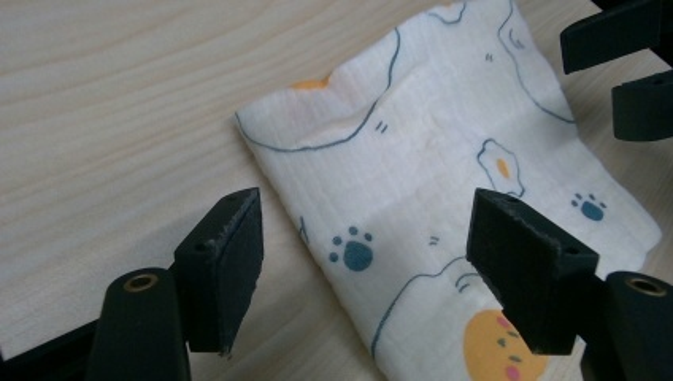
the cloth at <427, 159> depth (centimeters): 14.1
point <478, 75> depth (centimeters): 16.1
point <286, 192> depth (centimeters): 12.5
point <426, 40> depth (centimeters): 15.3
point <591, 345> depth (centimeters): 6.5
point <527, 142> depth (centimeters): 16.3
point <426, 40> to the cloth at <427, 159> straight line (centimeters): 5.6
